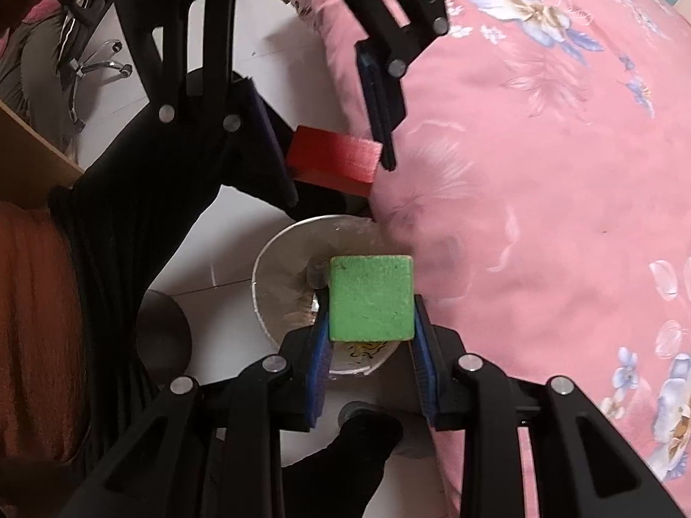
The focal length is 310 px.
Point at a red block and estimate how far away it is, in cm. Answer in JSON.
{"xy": [337, 154], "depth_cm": 12.8}
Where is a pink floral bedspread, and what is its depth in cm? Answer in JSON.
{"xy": [600, 204], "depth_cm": 22.8}
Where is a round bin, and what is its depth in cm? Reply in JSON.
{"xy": [274, 264], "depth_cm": 50.1}
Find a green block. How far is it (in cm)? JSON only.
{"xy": [372, 299], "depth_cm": 10.2}
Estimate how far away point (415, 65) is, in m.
0.243
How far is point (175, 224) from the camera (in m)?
0.364
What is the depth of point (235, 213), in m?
0.770
